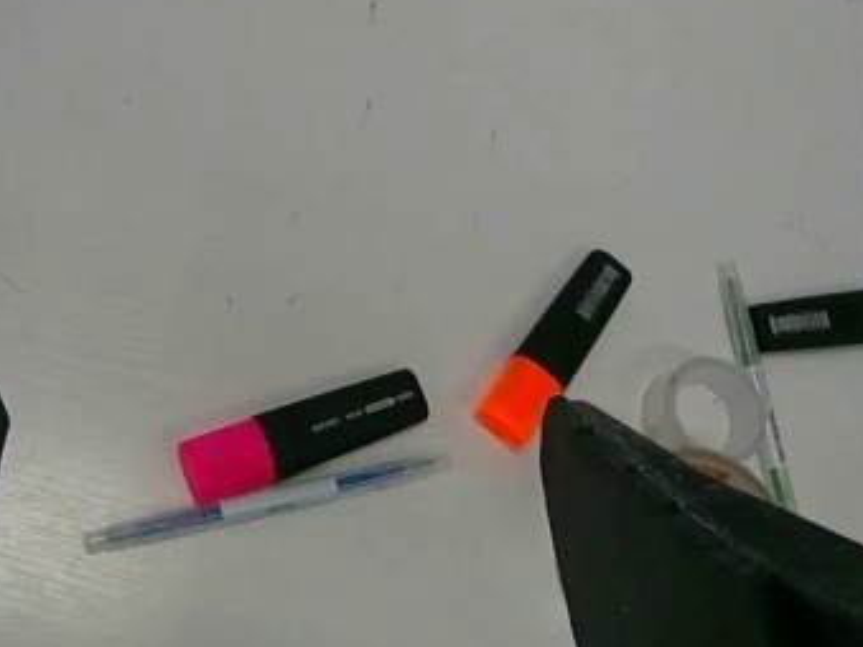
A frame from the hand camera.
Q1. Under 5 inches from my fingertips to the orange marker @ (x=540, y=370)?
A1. nope

